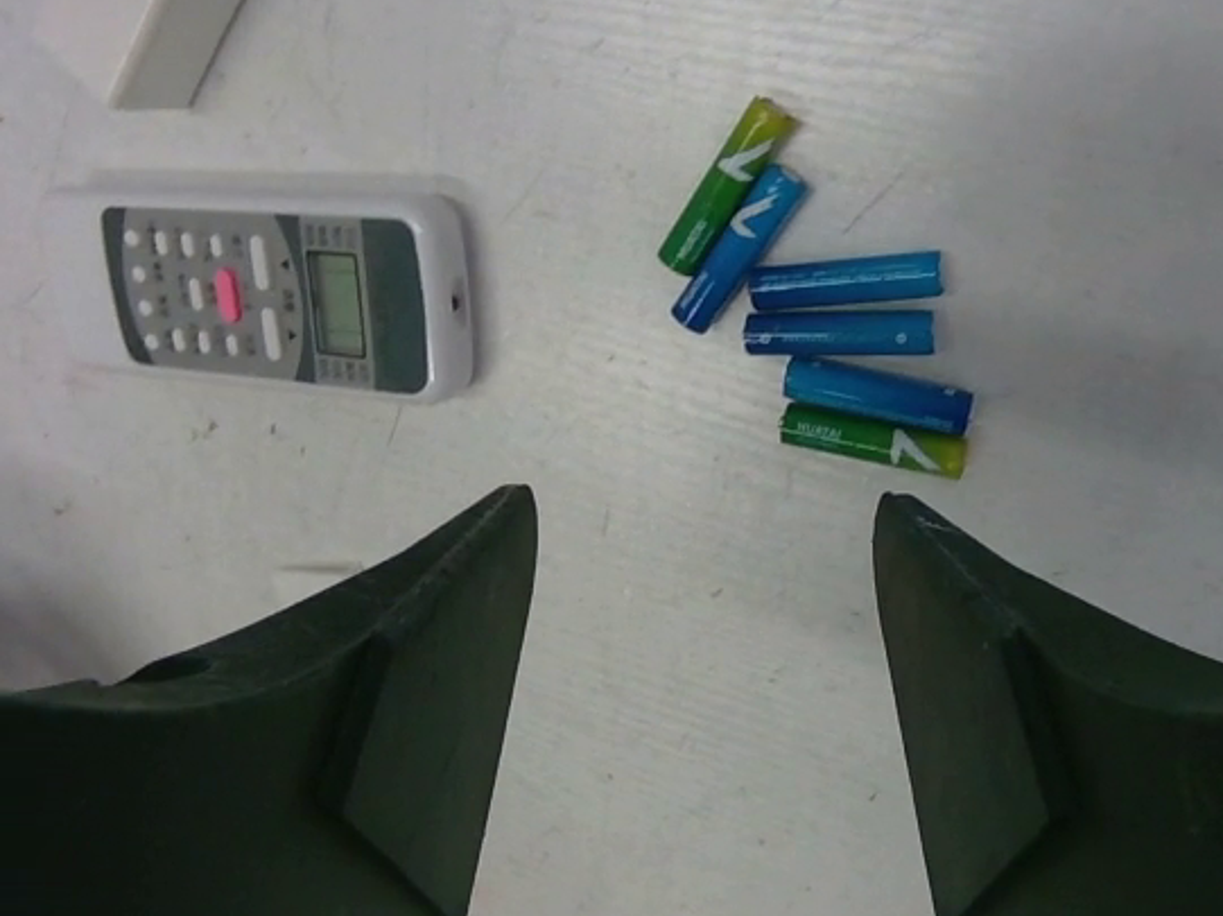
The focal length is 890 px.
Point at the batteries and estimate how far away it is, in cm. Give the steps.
Pixel: (833, 320)
Edge pixels: (744, 336), (934, 332)
Size in pixels = sqrt((934 - 744)^2 + (336 - 332)^2) = 190 px
Actual size ≈ 4.3 cm
Depth = focal length * actual size / size in pixels = 890 * 4.3 / 190 = 20.1 cm
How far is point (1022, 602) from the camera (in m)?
0.093
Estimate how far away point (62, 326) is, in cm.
27.9
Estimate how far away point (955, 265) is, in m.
0.198
